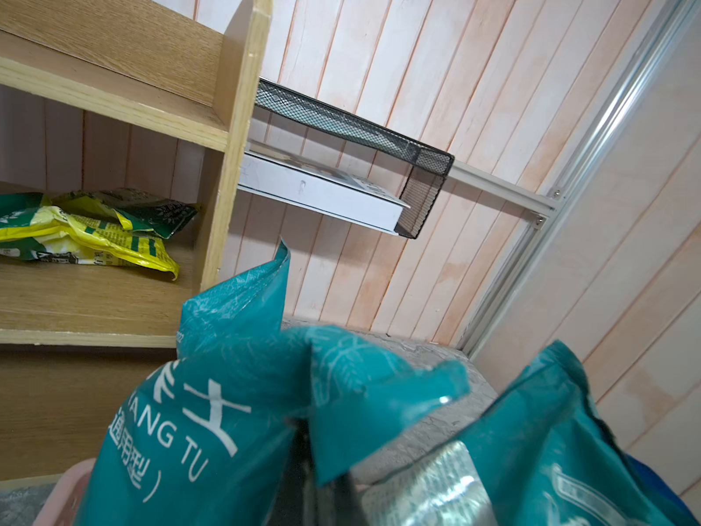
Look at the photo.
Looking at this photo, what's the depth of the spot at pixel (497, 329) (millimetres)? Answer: 775 millimetres
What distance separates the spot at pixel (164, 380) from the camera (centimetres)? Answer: 10.9 centimetres
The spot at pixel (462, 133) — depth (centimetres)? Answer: 59.6 centimetres
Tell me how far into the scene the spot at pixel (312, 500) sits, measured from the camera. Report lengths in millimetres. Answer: 63 millimetres
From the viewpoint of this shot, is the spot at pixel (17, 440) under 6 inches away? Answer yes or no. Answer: no
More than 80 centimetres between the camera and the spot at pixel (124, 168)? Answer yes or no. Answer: no
